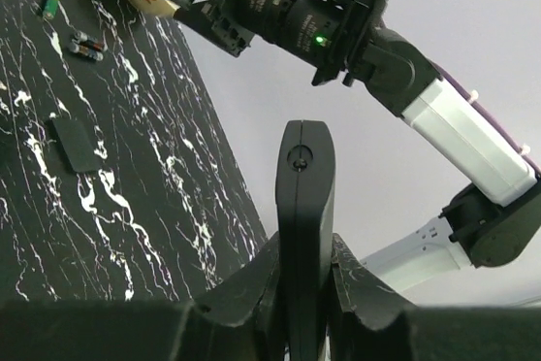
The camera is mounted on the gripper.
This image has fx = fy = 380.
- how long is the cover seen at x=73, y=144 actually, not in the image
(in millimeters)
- Estimated 61mm.
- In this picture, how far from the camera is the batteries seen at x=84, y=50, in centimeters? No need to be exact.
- Around 44cm.
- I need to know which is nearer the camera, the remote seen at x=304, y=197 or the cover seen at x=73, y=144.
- The remote is nearer the lens.
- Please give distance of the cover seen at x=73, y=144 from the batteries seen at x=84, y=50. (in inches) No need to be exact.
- They're about 6in apart.
